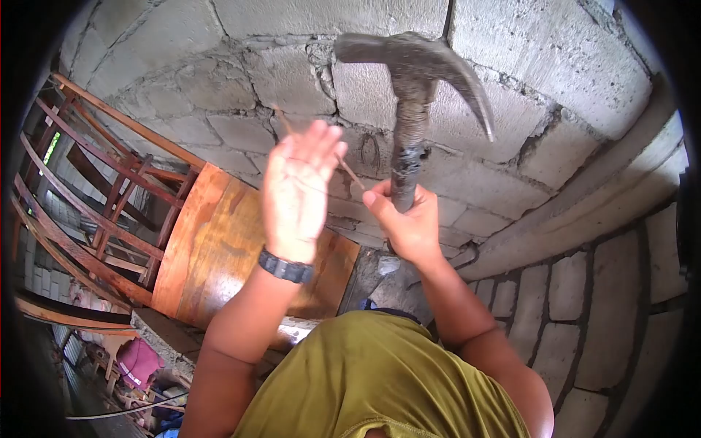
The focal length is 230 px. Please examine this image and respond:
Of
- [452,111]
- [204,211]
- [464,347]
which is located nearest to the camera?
[464,347]

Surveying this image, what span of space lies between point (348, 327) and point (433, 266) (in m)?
0.204

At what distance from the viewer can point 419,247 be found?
0.265m

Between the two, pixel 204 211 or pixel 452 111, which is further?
pixel 204 211

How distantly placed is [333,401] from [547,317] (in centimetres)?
76.1

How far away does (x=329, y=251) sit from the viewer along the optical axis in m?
1.436

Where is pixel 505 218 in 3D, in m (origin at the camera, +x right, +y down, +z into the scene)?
(0.500, -0.019, 0.610)

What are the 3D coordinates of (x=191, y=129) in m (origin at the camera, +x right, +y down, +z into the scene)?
(-0.678, -0.399, 0.711)

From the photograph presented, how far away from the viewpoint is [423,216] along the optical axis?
0.847 feet

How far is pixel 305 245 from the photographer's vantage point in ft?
0.887

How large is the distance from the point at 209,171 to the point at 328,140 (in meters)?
0.999

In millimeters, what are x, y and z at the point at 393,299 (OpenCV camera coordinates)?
(272, 499, 1409)

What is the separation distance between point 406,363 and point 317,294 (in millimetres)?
1237

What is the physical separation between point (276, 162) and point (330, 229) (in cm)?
114.4

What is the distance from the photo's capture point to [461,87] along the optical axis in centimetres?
10.9

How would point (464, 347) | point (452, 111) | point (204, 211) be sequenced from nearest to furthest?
point (464, 347), point (452, 111), point (204, 211)

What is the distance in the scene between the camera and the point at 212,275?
0.960 meters

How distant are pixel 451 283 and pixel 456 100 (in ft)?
1.011

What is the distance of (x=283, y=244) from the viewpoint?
25.1 cm

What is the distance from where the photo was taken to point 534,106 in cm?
24.7

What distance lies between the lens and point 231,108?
53.0 centimetres
